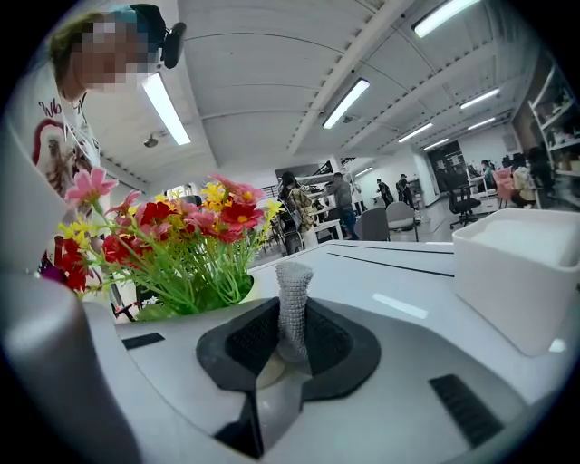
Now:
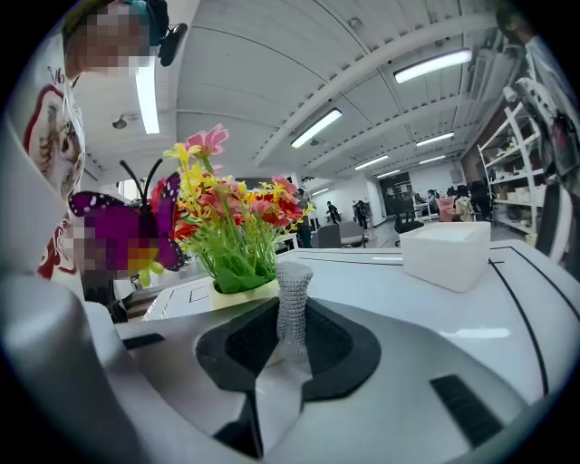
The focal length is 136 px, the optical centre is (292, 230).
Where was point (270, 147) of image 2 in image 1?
[302, 133]
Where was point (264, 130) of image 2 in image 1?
[291, 116]
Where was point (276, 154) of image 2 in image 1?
[310, 139]
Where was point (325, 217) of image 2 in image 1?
[372, 198]
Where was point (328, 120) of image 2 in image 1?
[356, 93]
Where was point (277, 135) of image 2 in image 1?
[307, 119]
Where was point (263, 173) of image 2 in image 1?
[300, 161]
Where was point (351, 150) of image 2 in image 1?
[390, 122]
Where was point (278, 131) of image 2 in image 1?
[307, 115]
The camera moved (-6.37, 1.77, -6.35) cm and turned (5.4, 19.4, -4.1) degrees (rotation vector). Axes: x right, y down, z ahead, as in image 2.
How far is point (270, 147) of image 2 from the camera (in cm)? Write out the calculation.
Same point in image 1: (302, 133)
Lens distortion: too large to triangulate
Estimated depth ≈ 287.1 cm
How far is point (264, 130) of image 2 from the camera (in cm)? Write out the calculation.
Same point in image 1: (291, 116)
Lens distortion: too large to triangulate
Estimated depth ≈ 242.5 cm
